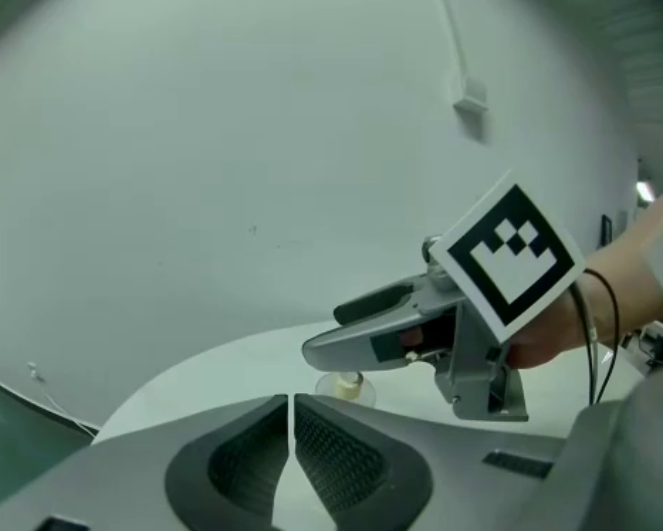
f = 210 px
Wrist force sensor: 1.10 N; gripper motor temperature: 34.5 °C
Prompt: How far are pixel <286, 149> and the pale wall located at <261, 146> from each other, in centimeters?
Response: I'd say 5.2 cm.

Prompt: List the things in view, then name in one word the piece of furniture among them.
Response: Table

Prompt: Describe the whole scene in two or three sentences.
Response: A hand-held grey gripper with a black-and-white square marker on it reaches over a rounded white table from the right, with a person's arm behind it. The dark textured jaws of another gripper are at the bottom of the view, and a small round clear object with a pale centre sits on the table. A plain pale wall fills most of the background.

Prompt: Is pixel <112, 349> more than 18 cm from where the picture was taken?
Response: Yep

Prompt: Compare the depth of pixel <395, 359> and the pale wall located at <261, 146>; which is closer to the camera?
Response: I'd say pixel <395, 359>.

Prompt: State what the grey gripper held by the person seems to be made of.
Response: Mostly grey plastic

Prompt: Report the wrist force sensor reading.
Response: 1.10 N

